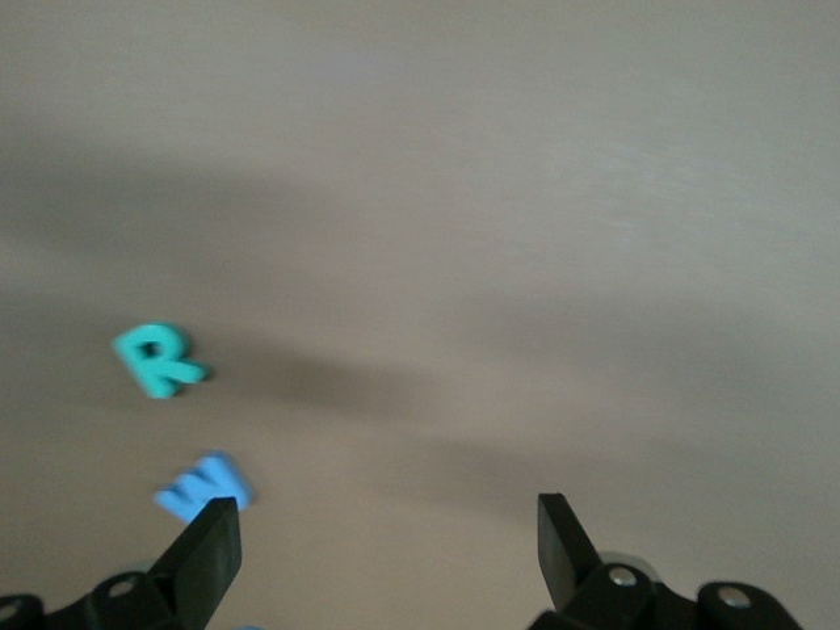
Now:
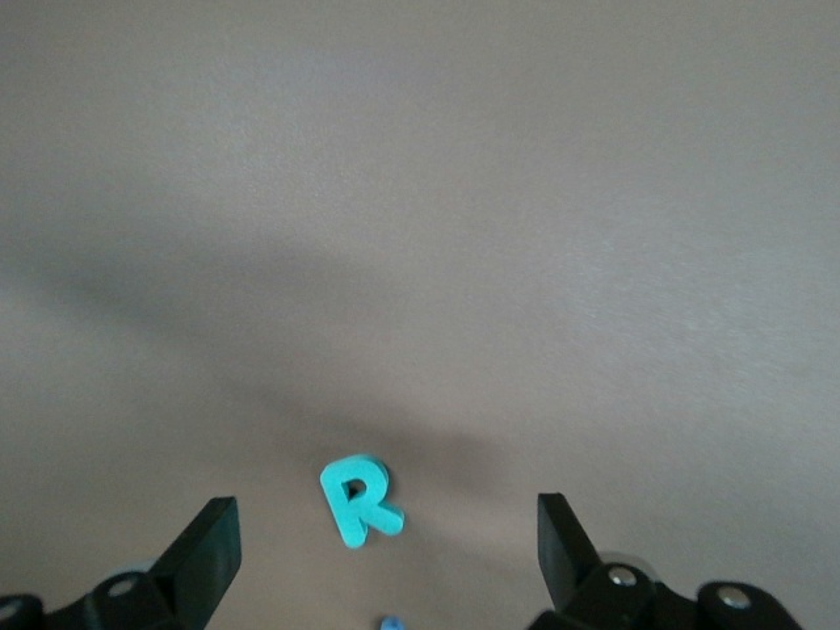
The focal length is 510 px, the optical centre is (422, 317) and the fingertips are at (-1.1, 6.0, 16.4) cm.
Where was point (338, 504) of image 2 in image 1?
[133, 362]
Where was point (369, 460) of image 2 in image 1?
[167, 326]
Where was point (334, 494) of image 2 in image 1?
[127, 354]
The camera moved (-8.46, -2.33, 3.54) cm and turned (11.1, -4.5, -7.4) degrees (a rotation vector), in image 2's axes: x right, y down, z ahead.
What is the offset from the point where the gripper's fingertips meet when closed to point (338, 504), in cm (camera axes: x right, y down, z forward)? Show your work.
Same point in image 1: (133, 362)
Lens distortion: small
With the camera's turn undone = (133, 362) rotated by (-11.1, 4.5, 7.4) degrees = (167, 425)
Disparity in x = 167 - 338 = -171 px
Pixels from centre = 167 - 422 = -255 px
Depth = (focal length * move right - pixels from centre * move ahead) / disparity = (510 * (-8.46) - (-255) * 3.54) / (-171) = (-4314.6 - (-902.7)) / (-171) = -3411.9 / (-171) = 20.0 cm
Right of the camera = (x - centre x) * depth / focal length = (338 - 422) * 20.0 / 510 = -3.3 cm
Down from the camera = (y - centre y) * depth / focal length = (504 - 317) * 20.0 / 510 = 7.3 cm
From the fingertips = (right, down, depth) - fingertips = (-3.3, 7.3, 20.0) - (-1.1, 6.0, 16.4) = (-2.2, 1.3, 3.6) cm
Between the fingers? no
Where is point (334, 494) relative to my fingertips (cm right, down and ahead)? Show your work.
Same point in image 1: (127, 354)
Lens distortion: small
With the camera's turn undone = (127, 354) rotated by (-11.1, 4.5, 7.4) degrees = (163, 416)
Disparity in x = 163 - 334 = -171 px
Pixels from centre = 163 - 422 = -259 px
Depth = (focal length * move right - pixels from centre * move ahead) / disparity = (510 * (-8.46) - (-259) * 3.54) / (-171) = (-4314.6 - (-916.86)) / (-171) = -3397.74 / (-171) = 19.9 cm
Right of the camera = (x - centre x) * depth / focal length = (334 - 422) * 19.9 / 510 = -3.4 cm
Down from the camera = (y - centre y) * depth / focal length = (494 - 317) * 19.9 / 510 = 6.9 cm
From the fingertips = (right, down, depth) - fingertips = (-3.4, 6.9, 19.9) - (-1.1, 6.0, 16.4) = (-2.3, 0.9, 3.5) cm
Between the fingers? no
